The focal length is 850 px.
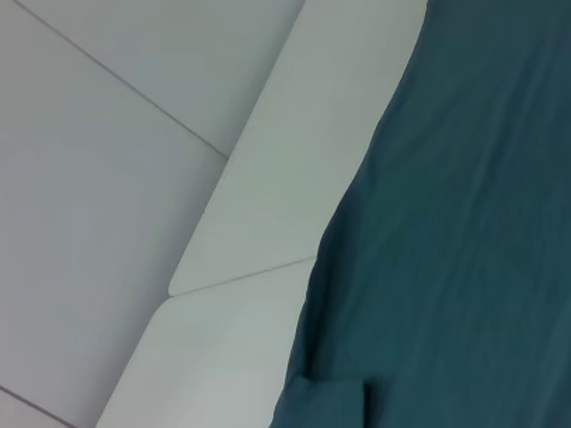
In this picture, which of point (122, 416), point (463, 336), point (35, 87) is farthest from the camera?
point (35, 87)

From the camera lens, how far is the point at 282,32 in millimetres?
1173

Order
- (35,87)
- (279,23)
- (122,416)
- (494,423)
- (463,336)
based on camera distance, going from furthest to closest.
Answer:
(279,23)
(35,87)
(122,416)
(463,336)
(494,423)

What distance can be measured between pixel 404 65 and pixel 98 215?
41.6 centimetres

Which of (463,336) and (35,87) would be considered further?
(35,87)

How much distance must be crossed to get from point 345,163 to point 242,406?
0.801 feet

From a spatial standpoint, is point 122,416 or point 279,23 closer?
point 122,416

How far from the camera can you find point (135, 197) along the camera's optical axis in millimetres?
1036

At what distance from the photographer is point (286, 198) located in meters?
0.855

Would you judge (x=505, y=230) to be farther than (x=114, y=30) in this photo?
No

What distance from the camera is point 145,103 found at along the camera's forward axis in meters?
1.060

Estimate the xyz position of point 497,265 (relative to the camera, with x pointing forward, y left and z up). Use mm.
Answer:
(528, -130, -32)

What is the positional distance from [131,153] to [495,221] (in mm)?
591

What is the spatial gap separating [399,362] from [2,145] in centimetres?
59.7

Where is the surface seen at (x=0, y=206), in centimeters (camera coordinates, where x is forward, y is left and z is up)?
(95.0, 32.1, 0.8)

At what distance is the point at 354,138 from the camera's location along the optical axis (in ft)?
2.648

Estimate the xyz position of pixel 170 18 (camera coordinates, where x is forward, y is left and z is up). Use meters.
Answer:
(1.091, 0.149, 0.253)

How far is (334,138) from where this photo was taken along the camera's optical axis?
2.771 ft

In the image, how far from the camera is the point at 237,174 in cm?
101.9

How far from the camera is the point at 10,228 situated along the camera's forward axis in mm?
952

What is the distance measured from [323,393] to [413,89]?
0.983ft

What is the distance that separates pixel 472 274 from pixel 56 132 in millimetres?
612

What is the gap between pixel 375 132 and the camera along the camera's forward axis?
751 millimetres
